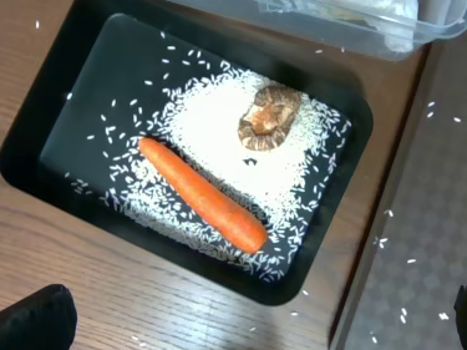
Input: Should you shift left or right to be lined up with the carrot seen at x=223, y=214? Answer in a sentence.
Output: With respect to the fingers, the carrot seen at x=223, y=214 is located on the left.
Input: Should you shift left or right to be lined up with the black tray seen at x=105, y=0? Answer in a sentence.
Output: With respect to the fingers, the black tray seen at x=105, y=0 is located on the left.
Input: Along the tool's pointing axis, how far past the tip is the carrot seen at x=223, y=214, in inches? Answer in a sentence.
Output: The forward offset of the carrot seen at x=223, y=214 from the gripper's fingertips along the approach axis is 8.4 inches.
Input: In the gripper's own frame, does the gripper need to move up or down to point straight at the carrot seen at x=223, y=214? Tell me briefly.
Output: You'd move down.
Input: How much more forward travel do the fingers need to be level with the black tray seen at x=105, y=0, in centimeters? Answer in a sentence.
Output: The axial distance from the jaws to the black tray seen at x=105, y=0 is 31.9 centimeters.
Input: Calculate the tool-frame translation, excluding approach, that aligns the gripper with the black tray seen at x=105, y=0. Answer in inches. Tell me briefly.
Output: You'd move 5.8 inches left and 1.7 inches up.
